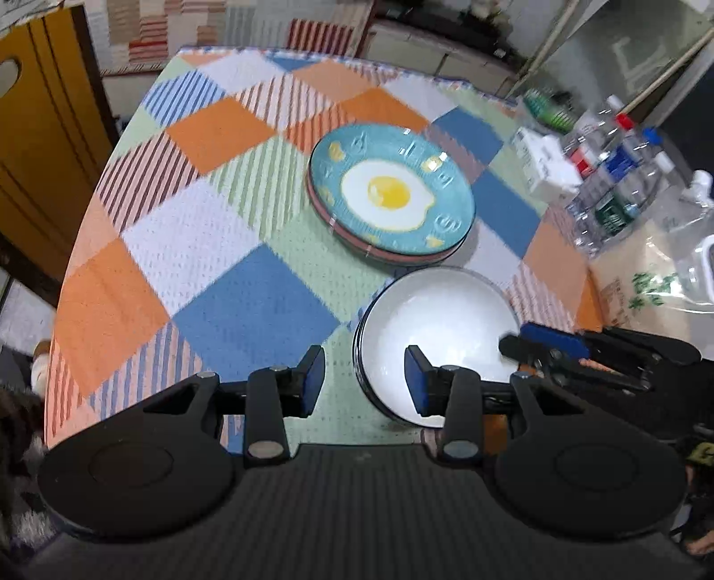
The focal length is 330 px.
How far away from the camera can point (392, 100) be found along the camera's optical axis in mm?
530

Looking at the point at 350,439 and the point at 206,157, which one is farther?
the point at 206,157

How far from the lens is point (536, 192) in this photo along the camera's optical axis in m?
0.50

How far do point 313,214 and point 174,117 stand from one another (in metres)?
0.27

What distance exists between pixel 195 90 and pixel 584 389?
0.60 m

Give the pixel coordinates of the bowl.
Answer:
(440, 330)

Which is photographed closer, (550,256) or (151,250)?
(151,250)

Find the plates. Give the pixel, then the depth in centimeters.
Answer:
(392, 203), 37.8 centimeters

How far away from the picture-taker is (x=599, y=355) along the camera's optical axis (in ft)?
0.63

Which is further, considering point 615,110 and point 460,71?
point 460,71

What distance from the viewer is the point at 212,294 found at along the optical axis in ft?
0.98

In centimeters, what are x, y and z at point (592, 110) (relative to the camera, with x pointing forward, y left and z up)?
(46.2, -44.1, 31.5)

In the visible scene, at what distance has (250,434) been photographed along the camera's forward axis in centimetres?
6.5

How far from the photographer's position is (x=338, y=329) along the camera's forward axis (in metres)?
0.32

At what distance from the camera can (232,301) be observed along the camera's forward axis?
0.30 meters

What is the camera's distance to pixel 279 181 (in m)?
0.38

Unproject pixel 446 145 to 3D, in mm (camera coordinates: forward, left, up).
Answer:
(506, -140, 214)

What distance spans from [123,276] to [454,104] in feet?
2.07

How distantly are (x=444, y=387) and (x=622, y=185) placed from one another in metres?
0.50
